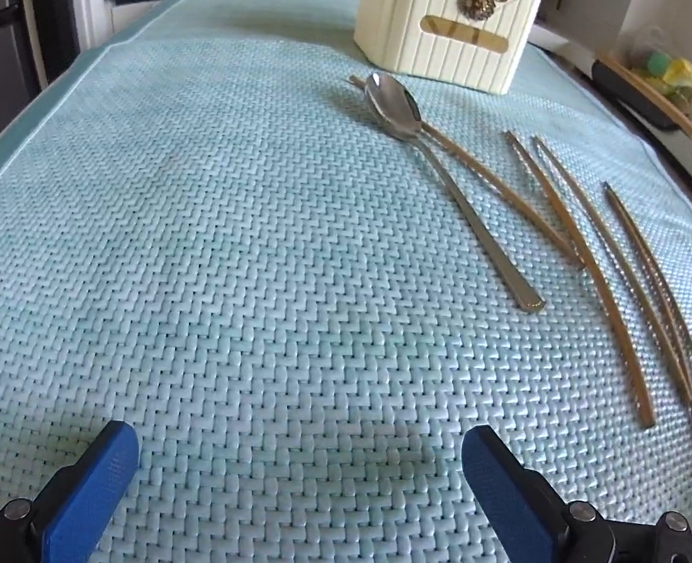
- farther from camera: the cream holder at pixel [446, 48] than the blue mat at pixel [188, 278]?
[a] Yes
[b] No
- [a]
- Camera distance of the spoon at pixel [434, 164]?
[a] 22.7 cm
[b] 6.0 cm
[c] 11.7 cm
- [a]
- What's the depth to the spot at [147, 265]?
[a] 7.5 cm
[b] 14.5 cm
- [b]
- Estimate depth: the spot at [587, 445].
[a] 12.8 cm
[b] 20.8 cm
- [a]
- Depth check: which is nearer the camera, the spot at [550, 449] or the spot at [150, 468]?
[a] the spot at [550, 449]
[b] the spot at [150, 468]
- [b]
- Camera distance of the spot at [516, 48]?
[a] 32.1 cm
[b] 11.3 cm
[c] 16.0 cm
[d] 22.7 cm
- [a]
